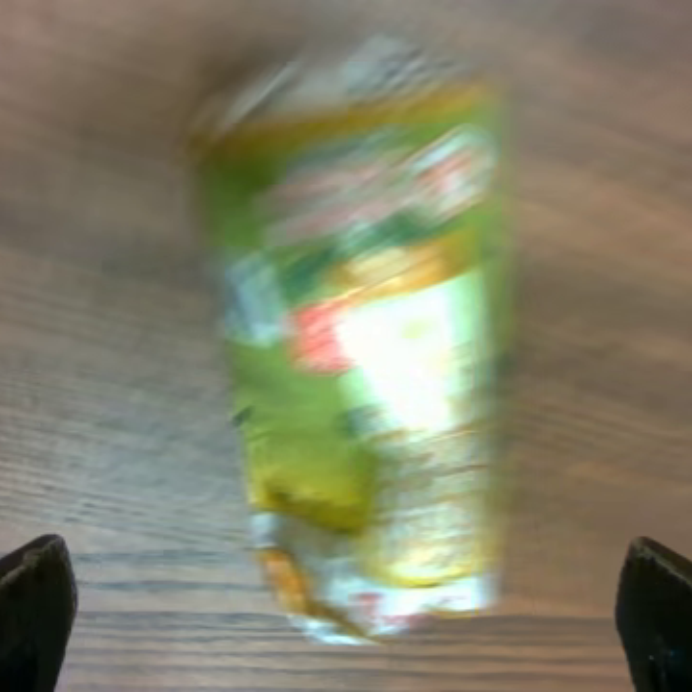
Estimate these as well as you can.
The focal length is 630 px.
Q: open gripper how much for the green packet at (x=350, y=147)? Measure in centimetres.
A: 7.7 centimetres, roughly.
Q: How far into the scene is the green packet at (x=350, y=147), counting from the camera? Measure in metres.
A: I'd estimate 0.154 metres.
